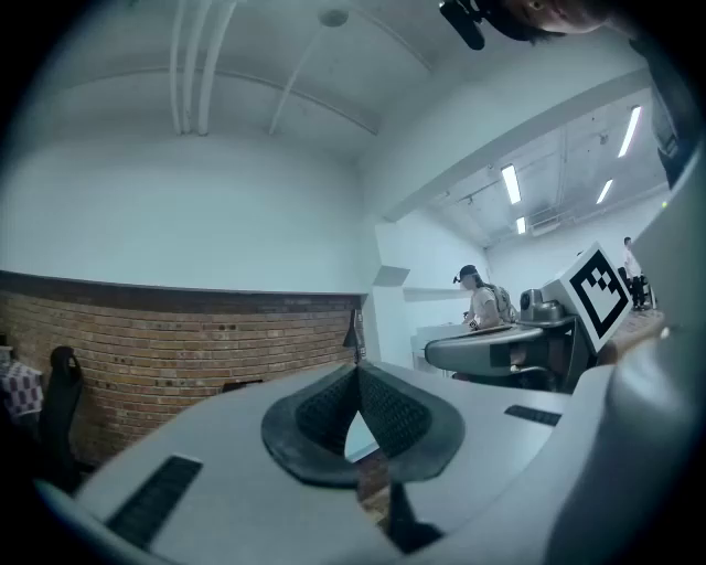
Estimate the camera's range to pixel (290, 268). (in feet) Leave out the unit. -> 3.7
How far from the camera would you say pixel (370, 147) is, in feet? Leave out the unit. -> 5.6
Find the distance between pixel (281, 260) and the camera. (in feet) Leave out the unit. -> 3.6
